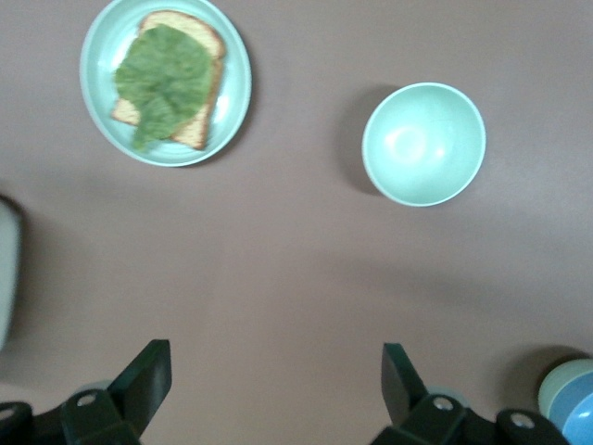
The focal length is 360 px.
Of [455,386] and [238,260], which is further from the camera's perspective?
[455,386]

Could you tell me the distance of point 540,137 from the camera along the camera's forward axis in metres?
0.444

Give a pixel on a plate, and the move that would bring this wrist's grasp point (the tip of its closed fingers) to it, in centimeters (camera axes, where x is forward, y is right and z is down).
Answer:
(92, 64), offset (25.3, -23.3, -25.2)

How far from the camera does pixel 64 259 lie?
49.4 centimetres

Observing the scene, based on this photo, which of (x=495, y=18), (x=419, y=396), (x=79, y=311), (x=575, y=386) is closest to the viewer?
(x=419, y=396)

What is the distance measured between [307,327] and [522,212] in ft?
1.068

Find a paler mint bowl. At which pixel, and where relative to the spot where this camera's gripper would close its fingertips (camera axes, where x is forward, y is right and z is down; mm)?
[423,145], offset (276, 163, -162)

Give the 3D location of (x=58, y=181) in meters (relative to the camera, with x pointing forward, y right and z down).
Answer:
(0.470, -0.318, -0.060)

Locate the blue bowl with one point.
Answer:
(580, 423)

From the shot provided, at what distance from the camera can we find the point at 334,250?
48.2 cm

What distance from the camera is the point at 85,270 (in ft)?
1.629

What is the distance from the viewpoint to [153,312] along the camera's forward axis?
0.508m

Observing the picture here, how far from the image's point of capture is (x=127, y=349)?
52.2 cm

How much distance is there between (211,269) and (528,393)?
0.494 meters

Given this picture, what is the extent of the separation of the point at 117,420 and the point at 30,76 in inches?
20.11

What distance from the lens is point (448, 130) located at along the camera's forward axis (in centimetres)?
42.7

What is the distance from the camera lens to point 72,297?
0.506 metres

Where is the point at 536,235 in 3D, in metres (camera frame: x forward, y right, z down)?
(0.471, 0.313, 0.012)

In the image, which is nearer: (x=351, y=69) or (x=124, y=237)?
(x=351, y=69)

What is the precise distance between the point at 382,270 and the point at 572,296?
0.265 meters
